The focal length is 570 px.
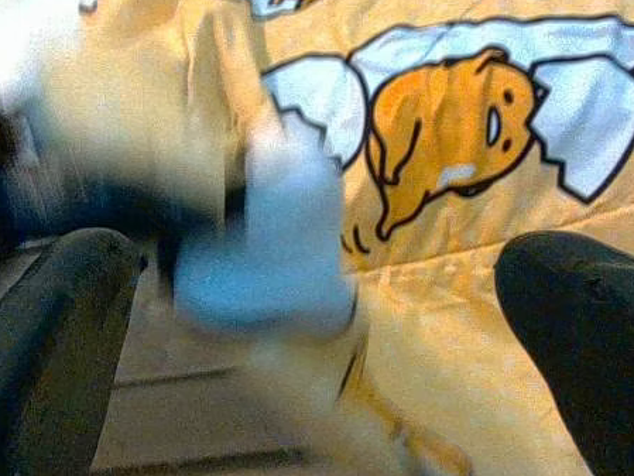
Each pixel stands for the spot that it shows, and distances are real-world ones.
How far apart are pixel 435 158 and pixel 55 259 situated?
407mm

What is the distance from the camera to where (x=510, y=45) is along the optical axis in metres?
0.45

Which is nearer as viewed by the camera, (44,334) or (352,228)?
(44,334)

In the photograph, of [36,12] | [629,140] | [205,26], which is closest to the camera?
[629,140]

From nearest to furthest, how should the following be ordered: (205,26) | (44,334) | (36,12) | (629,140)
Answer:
(44,334), (629,140), (205,26), (36,12)

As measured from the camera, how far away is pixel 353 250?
1.621ft

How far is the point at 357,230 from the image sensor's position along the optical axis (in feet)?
1.58

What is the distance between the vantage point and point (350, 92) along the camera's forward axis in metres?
0.47

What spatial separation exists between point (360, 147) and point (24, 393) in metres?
0.41

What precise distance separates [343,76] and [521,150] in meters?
0.15

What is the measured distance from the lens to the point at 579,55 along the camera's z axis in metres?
0.45

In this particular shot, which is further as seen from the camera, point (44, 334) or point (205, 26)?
point (205, 26)

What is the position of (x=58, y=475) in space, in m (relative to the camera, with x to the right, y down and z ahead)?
(-0.031, 0.029, 0.068)

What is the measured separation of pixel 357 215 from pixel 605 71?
0.713 feet

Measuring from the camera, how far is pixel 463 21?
0.47 m

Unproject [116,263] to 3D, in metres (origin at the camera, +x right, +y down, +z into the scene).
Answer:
(-0.034, 0.004, 0.093)

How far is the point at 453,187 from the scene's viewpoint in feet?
1.54

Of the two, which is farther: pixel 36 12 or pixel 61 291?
pixel 36 12

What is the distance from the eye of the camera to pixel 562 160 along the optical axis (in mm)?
454

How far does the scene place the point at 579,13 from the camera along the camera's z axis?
0.46 m

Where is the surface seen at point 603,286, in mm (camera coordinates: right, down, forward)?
(38, 6, 79)

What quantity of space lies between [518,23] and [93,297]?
0.47m
